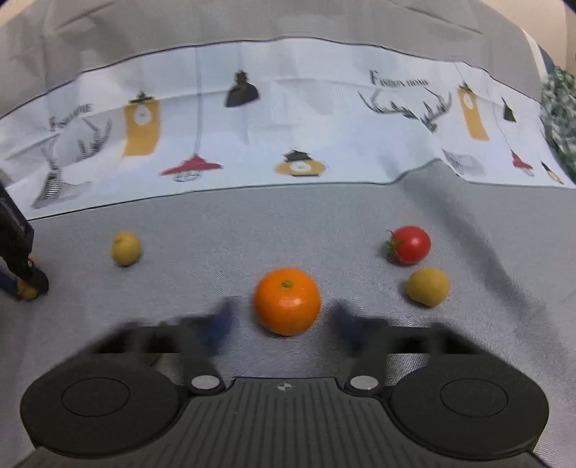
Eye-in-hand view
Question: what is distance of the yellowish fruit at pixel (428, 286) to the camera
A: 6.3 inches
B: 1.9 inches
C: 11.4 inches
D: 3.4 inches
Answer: A: 6.3 inches

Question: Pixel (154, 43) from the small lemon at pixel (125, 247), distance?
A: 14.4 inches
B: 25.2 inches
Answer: A: 14.4 inches

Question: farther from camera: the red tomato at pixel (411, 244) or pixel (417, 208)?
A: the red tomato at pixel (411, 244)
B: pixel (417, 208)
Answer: B: pixel (417, 208)

